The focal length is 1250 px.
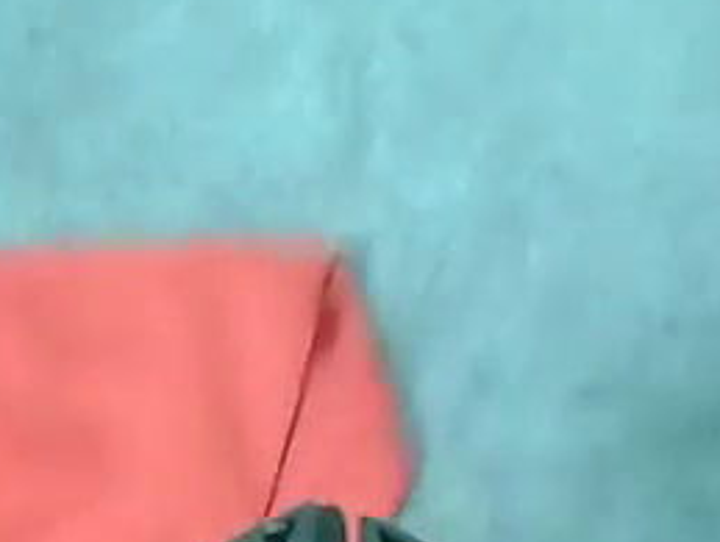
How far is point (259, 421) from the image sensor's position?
29.1 cm

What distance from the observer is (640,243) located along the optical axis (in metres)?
0.318

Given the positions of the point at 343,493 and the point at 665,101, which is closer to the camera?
the point at 343,493

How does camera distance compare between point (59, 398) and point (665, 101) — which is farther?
point (665, 101)

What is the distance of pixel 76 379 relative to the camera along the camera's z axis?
0.288 m

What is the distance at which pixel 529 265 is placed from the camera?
1.022 ft

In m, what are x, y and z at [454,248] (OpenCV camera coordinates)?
(0.023, -0.006, 0.310)

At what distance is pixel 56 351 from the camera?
290mm

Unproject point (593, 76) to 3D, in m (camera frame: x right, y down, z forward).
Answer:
(0.062, -0.051, 0.330)

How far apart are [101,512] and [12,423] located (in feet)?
0.092

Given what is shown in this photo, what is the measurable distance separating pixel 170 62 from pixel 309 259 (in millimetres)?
61

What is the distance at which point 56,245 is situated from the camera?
0.297 m

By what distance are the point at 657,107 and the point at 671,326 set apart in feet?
0.198

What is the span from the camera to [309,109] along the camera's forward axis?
0.316 m

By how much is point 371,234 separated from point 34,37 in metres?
0.094

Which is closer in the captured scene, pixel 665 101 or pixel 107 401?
pixel 107 401

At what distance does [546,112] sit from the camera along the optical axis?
325 millimetres

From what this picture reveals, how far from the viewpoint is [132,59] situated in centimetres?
31.4

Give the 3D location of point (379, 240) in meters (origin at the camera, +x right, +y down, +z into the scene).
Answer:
(0.005, -0.007, 0.308)

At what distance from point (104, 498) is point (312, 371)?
0.181ft
